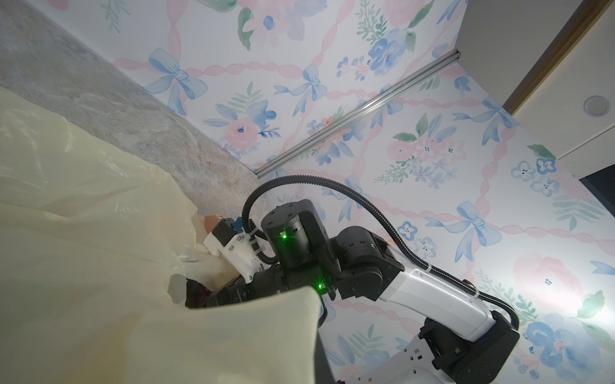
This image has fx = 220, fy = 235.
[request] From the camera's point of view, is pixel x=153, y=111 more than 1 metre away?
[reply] No.
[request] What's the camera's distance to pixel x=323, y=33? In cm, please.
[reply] Somewhere near 60.8 centimetres.
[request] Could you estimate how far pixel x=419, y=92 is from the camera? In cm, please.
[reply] About 88.6 centimetres from the camera.
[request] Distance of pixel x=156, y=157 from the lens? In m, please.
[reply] Roughly 0.447 metres from the viewpoint.
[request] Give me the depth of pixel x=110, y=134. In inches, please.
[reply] I'd say 14.6 inches.
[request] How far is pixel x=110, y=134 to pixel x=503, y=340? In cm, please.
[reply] Around 67.8 centimetres, point to point.
